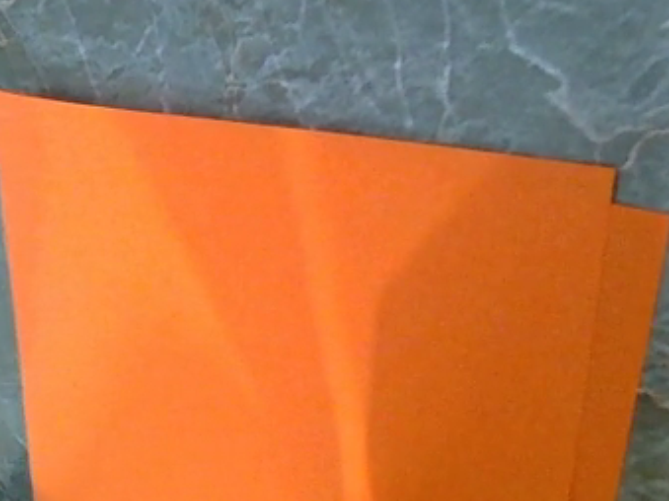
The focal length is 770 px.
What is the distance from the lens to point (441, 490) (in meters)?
0.083

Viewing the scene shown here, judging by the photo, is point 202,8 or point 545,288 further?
point 202,8

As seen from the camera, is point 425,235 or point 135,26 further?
point 135,26

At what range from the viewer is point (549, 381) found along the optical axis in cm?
7.3

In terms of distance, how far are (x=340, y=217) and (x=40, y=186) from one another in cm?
5.6

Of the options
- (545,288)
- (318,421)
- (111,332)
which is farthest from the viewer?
(111,332)

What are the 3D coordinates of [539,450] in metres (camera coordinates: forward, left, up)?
(0.075, -0.021, -0.020)

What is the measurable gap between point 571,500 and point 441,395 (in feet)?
0.055

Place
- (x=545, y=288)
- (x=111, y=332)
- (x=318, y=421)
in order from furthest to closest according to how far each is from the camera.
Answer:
(x=111, y=332), (x=318, y=421), (x=545, y=288)

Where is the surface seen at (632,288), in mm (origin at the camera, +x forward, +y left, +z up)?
(67, -27, -3)

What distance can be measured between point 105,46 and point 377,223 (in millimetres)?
49

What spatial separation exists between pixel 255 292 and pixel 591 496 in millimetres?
45

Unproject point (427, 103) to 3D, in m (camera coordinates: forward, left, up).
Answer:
(0.077, -0.009, 0.015)

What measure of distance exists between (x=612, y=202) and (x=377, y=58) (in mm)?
28

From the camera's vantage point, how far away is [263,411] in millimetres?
98

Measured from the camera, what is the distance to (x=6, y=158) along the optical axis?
0.123 metres

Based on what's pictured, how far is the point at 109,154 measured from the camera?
0.351ft

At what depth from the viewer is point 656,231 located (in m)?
0.065

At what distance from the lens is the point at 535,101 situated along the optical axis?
0.230ft

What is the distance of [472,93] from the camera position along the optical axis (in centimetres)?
7.4

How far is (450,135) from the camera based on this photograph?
0.250 feet

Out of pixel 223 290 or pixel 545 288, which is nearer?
pixel 545 288
